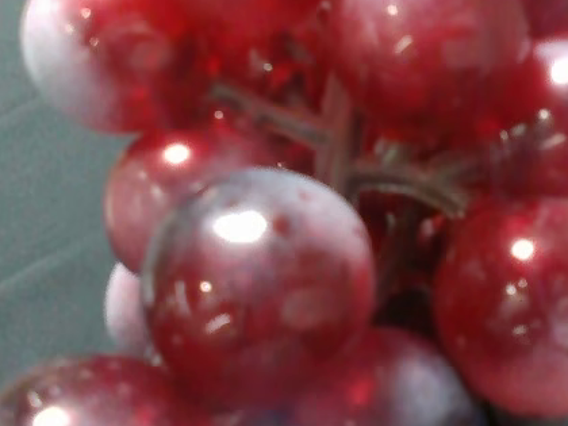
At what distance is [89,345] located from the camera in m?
0.396

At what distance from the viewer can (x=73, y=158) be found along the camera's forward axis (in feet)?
1.568

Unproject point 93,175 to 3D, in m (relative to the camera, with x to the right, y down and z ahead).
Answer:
(-0.108, -0.022, 0.468)

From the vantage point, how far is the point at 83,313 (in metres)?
0.408

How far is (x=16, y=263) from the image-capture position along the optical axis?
431mm

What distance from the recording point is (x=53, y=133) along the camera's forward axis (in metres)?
0.493

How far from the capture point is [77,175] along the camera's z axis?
469 millimetres

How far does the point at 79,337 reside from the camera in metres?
0.400

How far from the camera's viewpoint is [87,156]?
0.479 metres

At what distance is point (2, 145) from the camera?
0.489 m

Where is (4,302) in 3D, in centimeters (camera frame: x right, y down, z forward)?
(-13.9, 4.4, 41.7)
